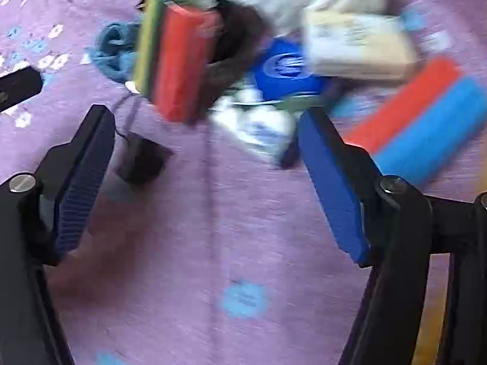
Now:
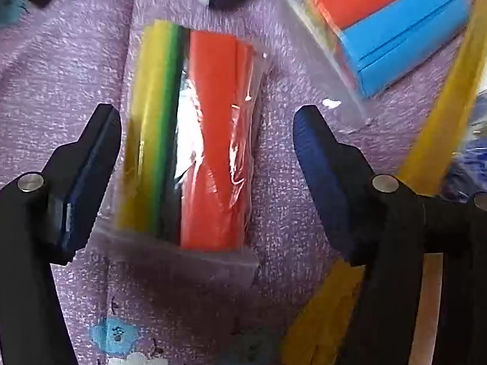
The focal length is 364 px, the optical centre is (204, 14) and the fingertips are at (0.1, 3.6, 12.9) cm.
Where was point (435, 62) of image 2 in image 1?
[466, 157]
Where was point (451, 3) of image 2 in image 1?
[470, 97]
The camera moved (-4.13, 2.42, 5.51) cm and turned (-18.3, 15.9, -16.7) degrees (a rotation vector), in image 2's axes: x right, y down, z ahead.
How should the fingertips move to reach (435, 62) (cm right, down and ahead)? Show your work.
In image 1: (466, 157)
Lens distortion: large, but it mostly cancels out here
Without the rotation = (466, 157) rotated by (18.3, -15.9, 16.7) degrees = (297, 67)
Parallax in x = 297 − 435 = -138 px
Pixels from centre = 297 − 204 = 93 px
Depth = (focal length × move right − pixels from centre × move ahead) / parallax = (364 × (-4.13) − 93 × 5.51) / (-138) = (-1503.32 − 512.43) / (-138) = -2015.75 / (-138) = 14.6 cm
Right of the camera ≈ 10.9 cm
Down from the camera ≈ 2.2 cm
Offset = (right, down, depth) − fingertips = (10.9, 2.2, 14.6) − (0.1, 3.6, 12.9) = (10.8, -1.4, 1.7) cm
Is that point where the fingertips would close? no
